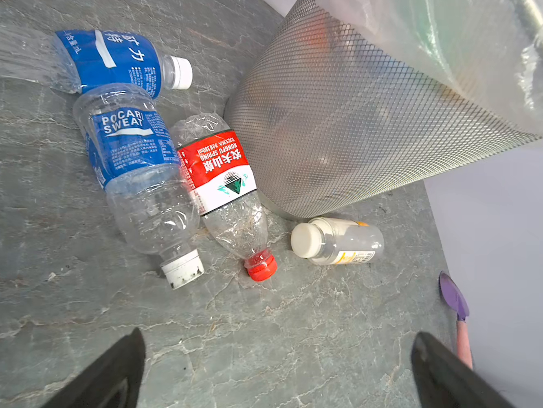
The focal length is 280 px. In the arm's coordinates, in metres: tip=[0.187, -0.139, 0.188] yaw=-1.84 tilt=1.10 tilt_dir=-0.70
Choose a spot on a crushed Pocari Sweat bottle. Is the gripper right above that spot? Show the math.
Crushed Pocari Sweat bottle: pixel (131, 150)
Going straight down, the gripper lands at: (122, 352)
Error right in the picture ≈ -0.037 m (measured parallel to the ground, though from here the point appears right of the landing spot)
Error up in the picture ≈ 0.130 m
Picture right, in the arm's axes = (cos(yaw), sin(yaw)) = (cos(-1.84), sin(-1.84)) = (-0.266, -0.964)
Picture up, in the arm's axes = (-sin(yaw), cos(yaw)) = (0.964, -0.266)
Move = error right × picture right + error up × picture up = -0.037 × (-0.266, -0.964) + 0.130 × (0.964, -0.266) = (0.135, 0.001) m
Goal = tip + move = (0.187, -0.139) + (0.135, 0.001) = (0.322, -0.138) m
Length of the move = √(0.135² + 0.001²) = 0.135 m
Lined up (within 0.02 m)? 0.135 ≥ 0.02, so no
